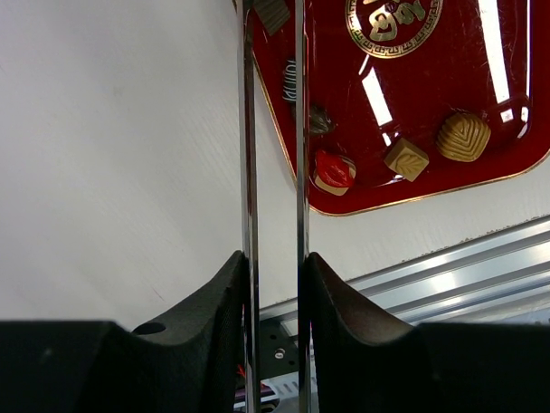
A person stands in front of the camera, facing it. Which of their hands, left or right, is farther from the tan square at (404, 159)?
Right

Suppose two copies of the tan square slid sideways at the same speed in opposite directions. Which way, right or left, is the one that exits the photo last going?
Left

